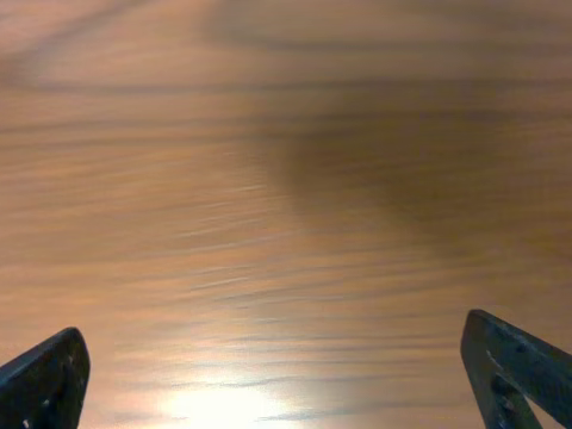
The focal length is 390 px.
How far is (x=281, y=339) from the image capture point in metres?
0.191

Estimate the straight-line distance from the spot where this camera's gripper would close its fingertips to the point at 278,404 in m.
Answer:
0.111

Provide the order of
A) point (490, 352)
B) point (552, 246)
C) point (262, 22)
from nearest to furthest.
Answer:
point (490, 352) < point (552, 246) < point (262, 22)

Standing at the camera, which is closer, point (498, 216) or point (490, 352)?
point (490, 352)

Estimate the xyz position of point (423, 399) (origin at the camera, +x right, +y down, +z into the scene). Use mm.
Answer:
(63, 85, 181)

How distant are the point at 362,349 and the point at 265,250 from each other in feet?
0.219

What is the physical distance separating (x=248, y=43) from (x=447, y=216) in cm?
13.6

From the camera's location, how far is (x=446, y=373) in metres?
0.181

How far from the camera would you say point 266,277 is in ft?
0.641

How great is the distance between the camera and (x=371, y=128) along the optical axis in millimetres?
195

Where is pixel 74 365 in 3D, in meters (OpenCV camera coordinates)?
(-0.050, 0.036, 0.089)

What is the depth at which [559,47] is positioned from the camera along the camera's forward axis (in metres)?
0.188

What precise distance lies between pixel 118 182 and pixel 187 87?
0.066 metres

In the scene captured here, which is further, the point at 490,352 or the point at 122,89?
the point at 122,89

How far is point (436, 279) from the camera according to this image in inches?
7.29

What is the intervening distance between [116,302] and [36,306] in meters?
0.051

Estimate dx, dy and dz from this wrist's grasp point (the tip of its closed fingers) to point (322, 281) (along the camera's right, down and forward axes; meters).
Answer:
(0.023, -0.001, 0.097)

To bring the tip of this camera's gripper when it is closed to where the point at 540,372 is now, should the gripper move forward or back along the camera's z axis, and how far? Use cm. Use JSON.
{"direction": "back", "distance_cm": 2.2}

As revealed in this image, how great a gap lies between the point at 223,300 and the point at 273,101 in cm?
10.7

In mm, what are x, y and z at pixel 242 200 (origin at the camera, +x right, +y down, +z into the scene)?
(-23, -7, 201)

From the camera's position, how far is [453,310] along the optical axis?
18.3 centimetres

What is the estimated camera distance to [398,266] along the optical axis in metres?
0.188

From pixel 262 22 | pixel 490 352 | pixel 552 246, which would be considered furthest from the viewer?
pixel 262 22

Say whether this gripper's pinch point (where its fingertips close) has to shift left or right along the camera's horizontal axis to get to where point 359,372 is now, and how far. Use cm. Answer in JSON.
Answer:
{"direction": "right", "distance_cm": 4.0}

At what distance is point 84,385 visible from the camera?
0.310 feet

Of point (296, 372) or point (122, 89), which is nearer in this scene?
point (296, 372)

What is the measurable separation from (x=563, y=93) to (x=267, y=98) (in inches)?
5.50
